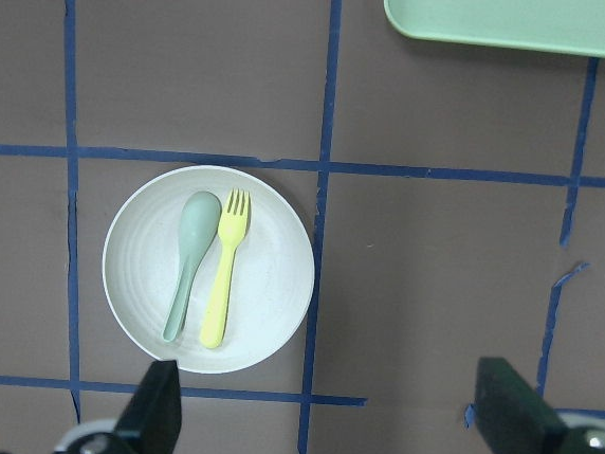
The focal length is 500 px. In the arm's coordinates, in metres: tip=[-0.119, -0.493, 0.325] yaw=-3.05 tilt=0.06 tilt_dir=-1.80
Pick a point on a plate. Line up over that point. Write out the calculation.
Plate: pixel (274, 269)
Going straight down, the gripper lands at: (305, 243)
Error right in the image: about -0.031 m
Error up in the image: about -0.026 m
Image right, in the arm's axes = (cos(yaw), sin(yaw)) = (cos(-3.05), sin(-3.05)) = (-0.996, -0.091)
Image up, in the arm's axes = (-sin(yaw), cos(yaw)) = (0.091, -0.996)
Move = error right * image right + error up * image up = -0.031 * (-0.996, -0.091) + (-0.026) * (0.091, -0.996) = (0.029, 0.029) m
Target = tip + move = (-0.119, -0.493) + (0.029, 0.029) = (-0.090, -0.464) m
Length of the move = sqrt(0.029^2 + 0.029^2) = 0.041 m
Lined up before moving (within 0.02 m)? 0.041 >= 0.02, so no
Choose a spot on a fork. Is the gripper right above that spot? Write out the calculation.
Fork: pixel (234, 219)
Going straight down, the gripper lands at: (305, 243)
Error right in the image: about -0.066 m
Error up in the image: about 0.024 m
Image right, in the arm's axes = (cos(yaw), sin(yaw)) = (cos(-3.05), sin(-3.05)) = (-0.996, -0.091)
Image up, in the arm's axes = (-sin(yaw), cos(yaw)) = (0.091, -0.996)
Move = error right * image right + error up * image up = -0.066 * (-0.996, -0.091) + 0.024 * (0.091, -0.996) = (0.068, -0.018) m
Target = tip + move = (-0.119, -0.493) + (0.068, -0.018) = (-0.051, -0.511) m
Length of the move = sqrt(0.068^2 + (-0.018)^2) = 0.070 m
Lined up (within 0.02 m)? 0.070 >= 0.02, so no
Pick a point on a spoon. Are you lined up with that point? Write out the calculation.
Spoon: pixel (199, 222)
Going straight down, the gripper lands at: (305, 243)
Error right in the image: about -0.098 m
Error up in the image: about 0.022 m
Image right, in the arm's axes = (cos(yaw), sin(yaw)) = (cos(-3.05), sin(-3.05)) = (-0.996, -0.091)
Image up, in the arm's axes = (-sin(yaw), cos(yaw)) = (0.091, -0.996)
Move = error right * image right + error up * image up = -0.098 * (-0.996, -0.091) + 0.022 * (0.091, -0.996) = (0.100, -0.013) m
Target = tip + move = (-0.119, -0.493) + (0.100, -0.013) = (-0.019, -0.506) m
Length of the move = sqrt(0.100^2 + (-0.013)^2) = 0.101 m
Lined up (within 0.02 m)? 0.101 >= 0.02, so no
